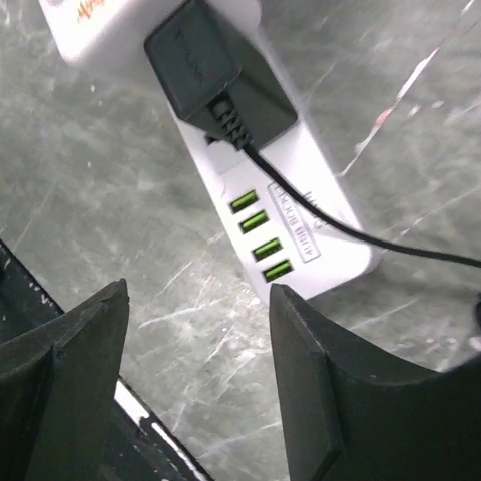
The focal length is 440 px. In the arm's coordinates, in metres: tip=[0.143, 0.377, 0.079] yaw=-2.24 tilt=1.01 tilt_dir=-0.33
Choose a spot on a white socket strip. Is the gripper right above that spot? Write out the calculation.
White socket strip: pixel (292, 251)
Spot straight below the gripper: (266, 284)
Error right in the image ≈ 0.022 m
Error up in the image ≈ 0.015 m
Image right, in the arm's axes = (cos(yaw), sin(yaw)) = (cos(-2.24), sin(-2.24)) = (-0.620, -0.784)
Image up, in the arm's axes = (-sin(yaw), cos(yaw)) = (0.784, -0.620)
Move = error right * image right + error up * image up = 0.022 * (-0.620, -0.784) + 0.015 * (0.784, -0.620) = (-0.002, -0.027) m
New position = tip + move = (0.143, 0.377) + (-0.002, -0.027) = (0.141, 0.350) m
Distance to move = sqrt((-0.002)^2 + (-0.027)^2) = 0.027 m
Lined up (within 0.02 m)? 0.027 >= 0.02, so no
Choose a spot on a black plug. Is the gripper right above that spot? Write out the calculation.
Black plug: pixel (224, 92)
Spot straight below the gripper: (266, 284)
Error right in the image ≈ 0.018 m, ignoring height (the point only appears left of the landing spot because of the viewpoint)
Error up in the image ≈ 0.060 m
Image right, in the arm's axes = (cos(yaw), sin(yaw)) = (cos(-2.24), sin(-2.24)) = (-0.620, -0.784)
Image up, in the arm's axes = (-sin(yaw), cos(yaw)) = (0.784, -0.620)
Move = error right * image right + error up * image up = 0.018 * (-0.620, -0.784) + 0.060 * (0.784, -0.620) = (0.036, -0.051) m
New position = tip + move = (0.143, 0.377) + (0.036, -0.051) = (0.179, 0.326) m
Distance to move = sqrt(0.036^2 + (-0.051)^2) = 0.062 m
Lined up (within 0.02 m)? 0.062 >= 0.02, so no
